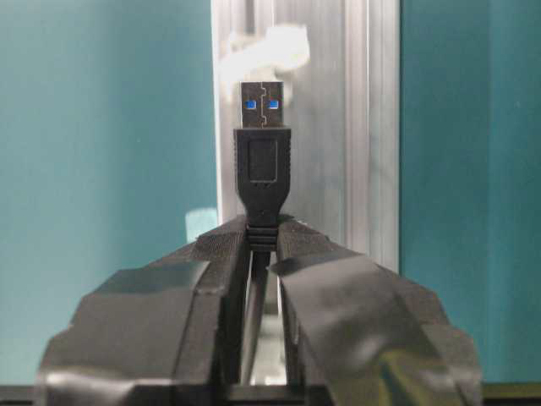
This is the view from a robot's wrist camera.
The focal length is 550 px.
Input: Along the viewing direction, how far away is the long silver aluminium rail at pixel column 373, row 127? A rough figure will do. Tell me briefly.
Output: Its depth is about 7 inches.
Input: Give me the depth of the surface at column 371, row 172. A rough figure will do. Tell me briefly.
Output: I'd say 7 inches.
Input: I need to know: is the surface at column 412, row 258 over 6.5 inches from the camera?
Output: yes
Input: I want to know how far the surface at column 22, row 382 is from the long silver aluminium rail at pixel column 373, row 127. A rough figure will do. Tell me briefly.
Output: ~6 inches
